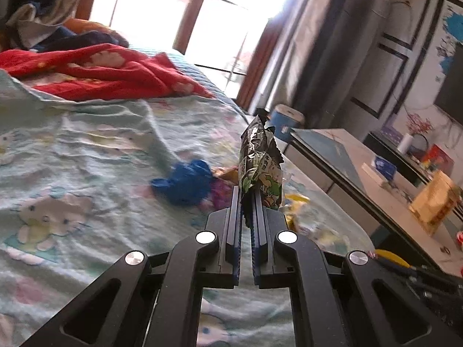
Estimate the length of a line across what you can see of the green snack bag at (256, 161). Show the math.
True size ≈ 2.3 cm
Opposite edges: (239, 161), (279, 163)
Size in the image = √((279 − 239)² + (163 − 161)²) = 40 px
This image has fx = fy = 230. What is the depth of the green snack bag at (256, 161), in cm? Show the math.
Depth = focal length × true size / size in the image = 230 × 2.3 / 40 = 13.2 cm
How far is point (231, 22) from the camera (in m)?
1.796
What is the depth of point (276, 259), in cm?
7.2
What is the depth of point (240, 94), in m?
2.285
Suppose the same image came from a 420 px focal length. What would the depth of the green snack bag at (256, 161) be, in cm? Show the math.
Depth = focal length × true size / size in the image = 420 × 2.3 / 40 = 24.1 cm
